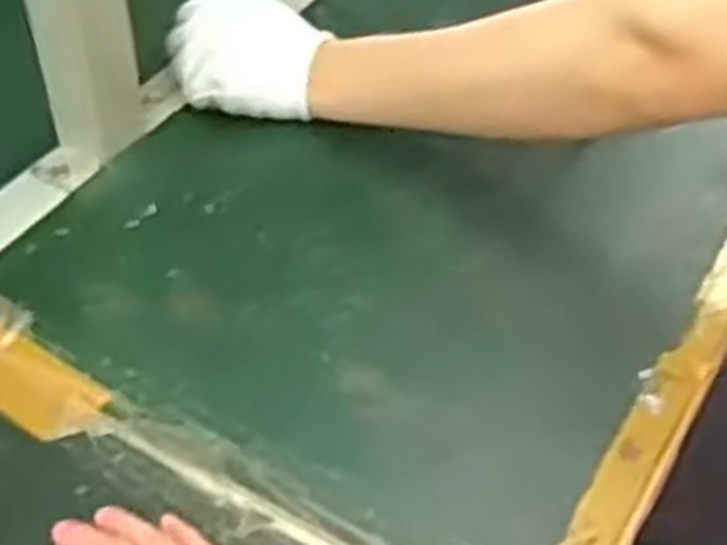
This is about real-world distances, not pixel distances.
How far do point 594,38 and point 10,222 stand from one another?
0.372 m

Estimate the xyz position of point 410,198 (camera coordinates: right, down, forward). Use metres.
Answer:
(0.031, -0.048, 0.736)

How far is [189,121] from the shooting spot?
793mm

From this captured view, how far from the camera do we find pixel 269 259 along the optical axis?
0.713m

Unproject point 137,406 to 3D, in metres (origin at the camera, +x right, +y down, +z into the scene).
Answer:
(-0.119, 0.070, 0.633)

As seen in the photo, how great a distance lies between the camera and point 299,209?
739 millimetres

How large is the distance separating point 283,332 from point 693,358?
0.236 m

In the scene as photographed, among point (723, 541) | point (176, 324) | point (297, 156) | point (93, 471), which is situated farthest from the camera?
point (723, 541)

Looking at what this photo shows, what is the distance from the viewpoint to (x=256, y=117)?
0.784 m

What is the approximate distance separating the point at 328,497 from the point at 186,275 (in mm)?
180

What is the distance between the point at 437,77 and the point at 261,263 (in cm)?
16.2

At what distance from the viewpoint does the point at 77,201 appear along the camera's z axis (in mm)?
742

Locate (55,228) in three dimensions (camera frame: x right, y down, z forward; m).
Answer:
(-0.185, -0.028, 0.721)

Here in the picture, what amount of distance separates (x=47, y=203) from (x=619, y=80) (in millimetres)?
362

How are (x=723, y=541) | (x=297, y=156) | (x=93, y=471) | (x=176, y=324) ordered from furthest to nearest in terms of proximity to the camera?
(x=723, y=541) → (x=297, y=156) → (x=176, y=324) → (x=93, y=471)

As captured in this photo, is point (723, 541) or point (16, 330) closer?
point (16, 330)

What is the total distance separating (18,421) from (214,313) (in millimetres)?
122

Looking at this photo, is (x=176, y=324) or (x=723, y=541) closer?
(x=176, y=324)

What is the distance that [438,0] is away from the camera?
3.078 feet

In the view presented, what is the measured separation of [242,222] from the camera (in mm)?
732

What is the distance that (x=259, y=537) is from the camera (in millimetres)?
577

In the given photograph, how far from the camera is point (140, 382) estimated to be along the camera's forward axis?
2.120 ft
